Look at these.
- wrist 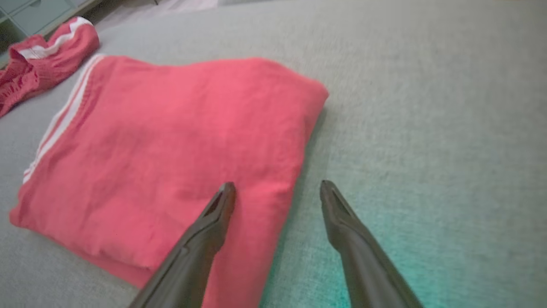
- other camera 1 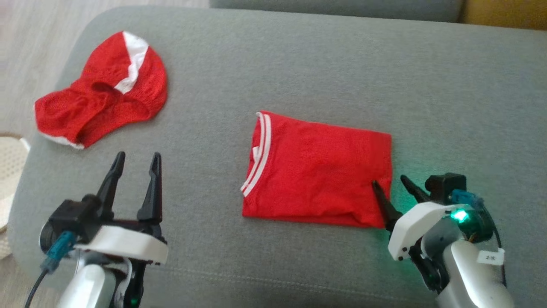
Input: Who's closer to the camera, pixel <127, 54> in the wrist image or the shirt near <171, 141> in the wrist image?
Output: the shirt near <171, 141> in the wrist image
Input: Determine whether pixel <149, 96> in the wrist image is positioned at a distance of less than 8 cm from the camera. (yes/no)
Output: no
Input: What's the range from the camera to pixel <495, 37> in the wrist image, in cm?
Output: approx. 15.4 cm
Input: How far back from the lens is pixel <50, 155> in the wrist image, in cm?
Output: approx. 15.4 cm
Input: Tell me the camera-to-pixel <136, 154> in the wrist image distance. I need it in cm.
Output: approx. 11.8 cm
